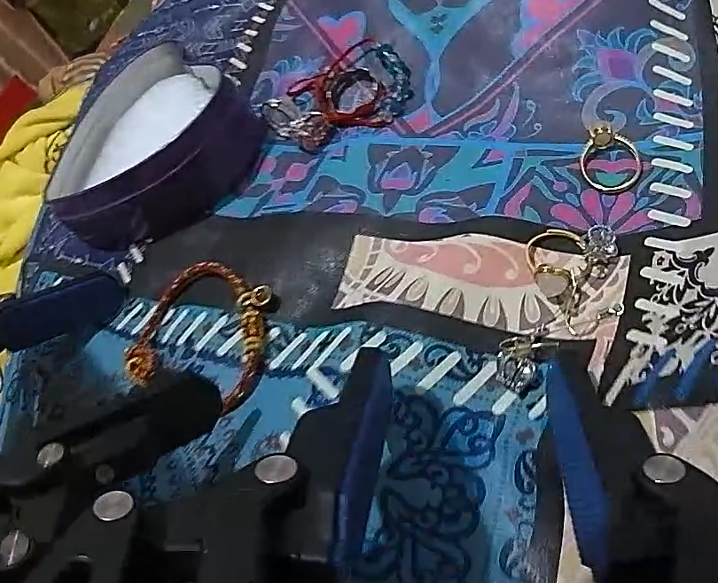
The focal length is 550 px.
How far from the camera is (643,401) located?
0.101 metres

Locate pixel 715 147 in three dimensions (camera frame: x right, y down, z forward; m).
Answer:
(0.102, -0.040, 0.129)

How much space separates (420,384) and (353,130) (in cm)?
11.0

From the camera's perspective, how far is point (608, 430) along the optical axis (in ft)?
0.279

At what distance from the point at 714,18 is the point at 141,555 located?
21.6cm

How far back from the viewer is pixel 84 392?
0.188 m

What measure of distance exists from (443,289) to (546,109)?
0.252 feet

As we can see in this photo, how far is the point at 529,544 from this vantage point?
0.111 m

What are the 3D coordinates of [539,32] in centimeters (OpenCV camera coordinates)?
(6.4, -9.5, 17.6)

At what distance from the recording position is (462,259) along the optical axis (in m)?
0.154

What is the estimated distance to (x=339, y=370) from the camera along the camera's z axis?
143 millimetres

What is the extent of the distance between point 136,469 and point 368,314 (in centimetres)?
7.6

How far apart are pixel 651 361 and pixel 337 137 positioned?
148 millimetres

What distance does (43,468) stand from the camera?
0.329ft

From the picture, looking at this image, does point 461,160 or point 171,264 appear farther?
point 171,264

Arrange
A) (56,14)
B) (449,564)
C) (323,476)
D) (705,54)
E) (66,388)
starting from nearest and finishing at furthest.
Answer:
(323,476)
(449,564)
(705,54)
(66,388)
(56,14)

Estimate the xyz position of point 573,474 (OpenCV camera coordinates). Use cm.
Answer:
(3.4, 3.2, 8.3)

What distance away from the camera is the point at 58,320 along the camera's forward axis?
0.174 metres

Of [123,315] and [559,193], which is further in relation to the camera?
[123,315]

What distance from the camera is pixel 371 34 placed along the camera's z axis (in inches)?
8.45

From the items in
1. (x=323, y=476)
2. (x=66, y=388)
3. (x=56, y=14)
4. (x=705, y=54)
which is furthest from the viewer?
(x=56, y=14)

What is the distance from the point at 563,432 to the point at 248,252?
13.1 centimetres

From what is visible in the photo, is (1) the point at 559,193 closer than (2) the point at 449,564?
No
